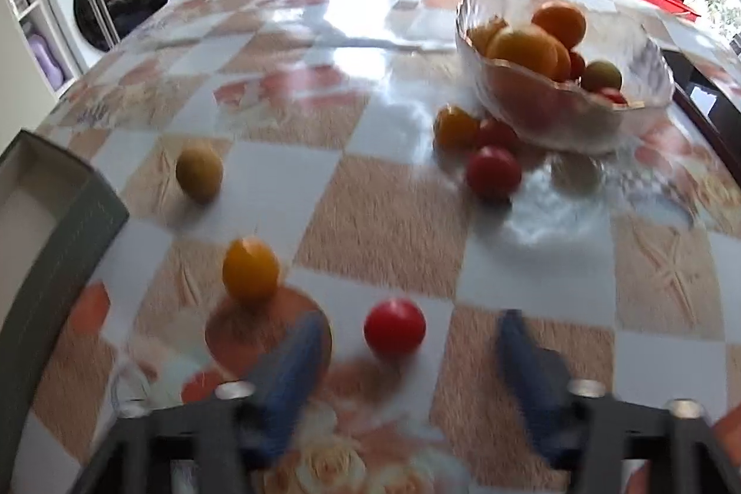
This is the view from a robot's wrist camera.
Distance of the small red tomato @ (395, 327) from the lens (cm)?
Around 10.9 centimetres.
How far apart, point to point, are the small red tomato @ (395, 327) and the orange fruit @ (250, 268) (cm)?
Around 5.5 centimetres.
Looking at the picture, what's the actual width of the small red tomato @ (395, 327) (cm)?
2.0 centimetres wide.
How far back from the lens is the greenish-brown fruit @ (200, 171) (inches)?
I'd say 5.7 inches.
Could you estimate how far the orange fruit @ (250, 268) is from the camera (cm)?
The depth is 12.0 centimetres.
